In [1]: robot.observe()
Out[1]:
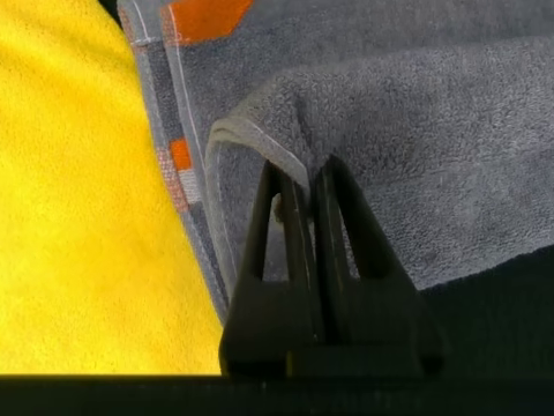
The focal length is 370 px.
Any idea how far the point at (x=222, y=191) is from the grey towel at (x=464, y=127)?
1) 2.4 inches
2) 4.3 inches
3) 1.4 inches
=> 2)
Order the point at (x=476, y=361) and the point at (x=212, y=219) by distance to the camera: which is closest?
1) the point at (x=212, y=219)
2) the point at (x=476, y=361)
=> 1)
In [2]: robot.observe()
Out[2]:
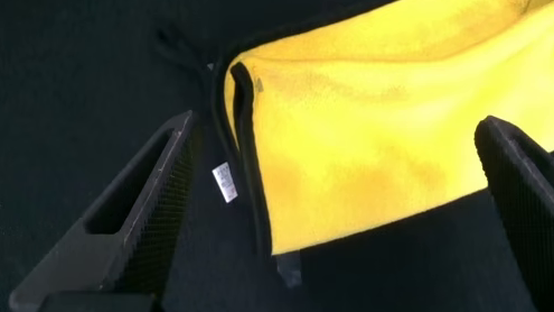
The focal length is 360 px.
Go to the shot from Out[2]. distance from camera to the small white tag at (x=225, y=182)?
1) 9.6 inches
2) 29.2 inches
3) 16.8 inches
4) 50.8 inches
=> 1)
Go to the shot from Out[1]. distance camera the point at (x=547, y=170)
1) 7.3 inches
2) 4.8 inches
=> 1)
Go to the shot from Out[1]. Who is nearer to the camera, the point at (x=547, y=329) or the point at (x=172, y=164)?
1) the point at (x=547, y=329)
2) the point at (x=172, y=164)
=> 2)
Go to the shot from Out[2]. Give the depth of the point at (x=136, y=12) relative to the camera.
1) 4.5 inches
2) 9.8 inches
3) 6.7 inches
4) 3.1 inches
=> 2)
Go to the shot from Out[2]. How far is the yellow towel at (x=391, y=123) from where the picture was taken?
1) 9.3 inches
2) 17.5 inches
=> 1)
